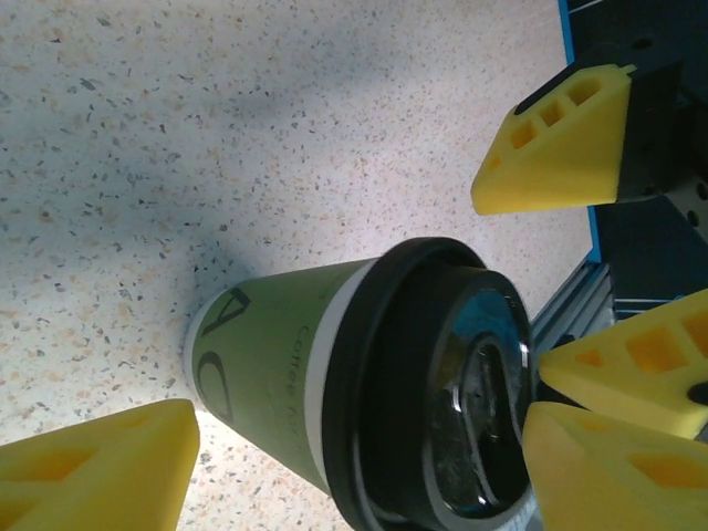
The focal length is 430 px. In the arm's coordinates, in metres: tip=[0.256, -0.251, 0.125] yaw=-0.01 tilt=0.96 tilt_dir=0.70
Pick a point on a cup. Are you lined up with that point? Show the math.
Cup: pixel (277, 376)
Going straight down, the gripper lands at: (337, 417)
Offset right in the image ~ 0.002 m
Offset up in the image ~ 0.006 m
Image right, in the arm's axes = (cos(yaw), sin(yaw)) = (cos(-0.01), sin(-0.01)) = (1.000, -0.010)
Image up, in the arm's axes = (-sin(yaw), cos(yaw)) = (0.010, 1.000)
Move = offset right * image right + offset up * image up = 0.002 * (1.000, -0.010) + 0.006 * (0.010, 1.000) = (0.002, 0.006) m
Target = tip + move = (0.256, -0.251) + (0.002, 0.006) = (0.258, -0.245) m
Length of the move = sqrt(0.002**2 + 0.006**2) = 0.006 m
Lined up (within 0.02 m)? 0.006 < 0.02, so yes
